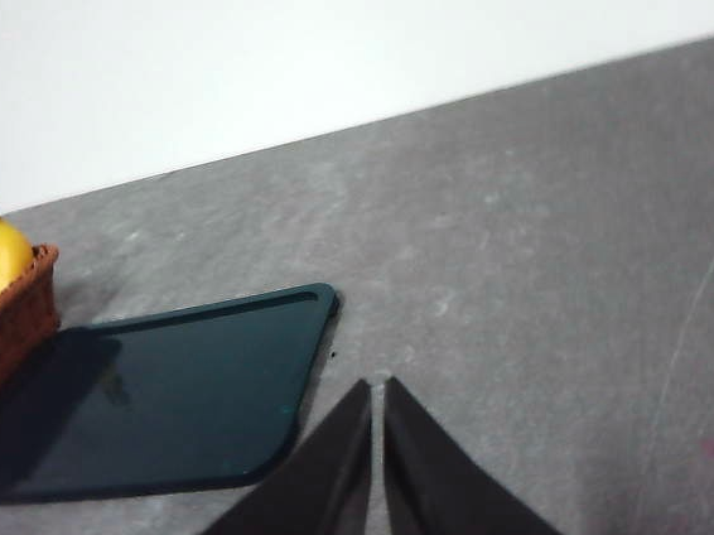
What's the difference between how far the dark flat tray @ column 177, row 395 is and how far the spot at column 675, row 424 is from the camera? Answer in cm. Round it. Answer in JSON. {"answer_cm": 13}
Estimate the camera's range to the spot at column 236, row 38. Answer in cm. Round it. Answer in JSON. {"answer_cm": 70}
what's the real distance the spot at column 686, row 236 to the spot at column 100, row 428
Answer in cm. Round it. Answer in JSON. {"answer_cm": 38}
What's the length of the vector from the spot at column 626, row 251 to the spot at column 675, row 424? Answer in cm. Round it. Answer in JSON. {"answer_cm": 13}
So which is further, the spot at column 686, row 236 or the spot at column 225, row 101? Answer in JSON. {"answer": "spot at column 225, row 101"}
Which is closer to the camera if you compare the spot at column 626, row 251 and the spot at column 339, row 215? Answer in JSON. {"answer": "spot at column 626, row 251"}
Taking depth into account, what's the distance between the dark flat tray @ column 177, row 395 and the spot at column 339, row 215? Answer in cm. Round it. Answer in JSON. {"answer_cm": 22}
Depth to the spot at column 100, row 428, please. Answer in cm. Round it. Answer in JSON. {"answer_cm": 36}
